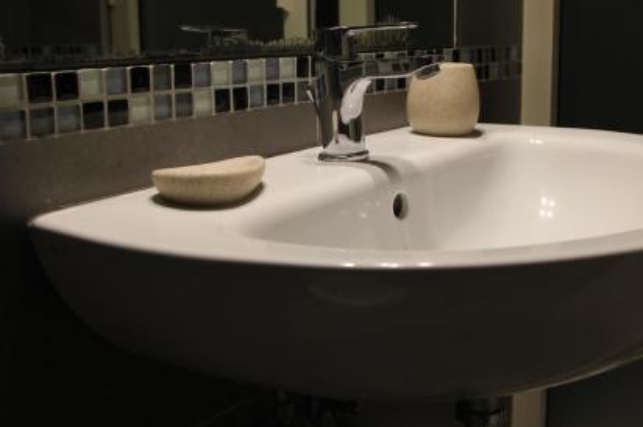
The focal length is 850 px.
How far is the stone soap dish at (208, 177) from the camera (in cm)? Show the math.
Endpoints: (153, 185), (265, 168)
Real span ≈ 8.9 cm
Apparent span = sqrt((265 - 153)^2 + (185 - 168)^2) = 113 px
Depth = focal length * real span / apparent span = 850 * 8.9 / 113 = 66.9 cm
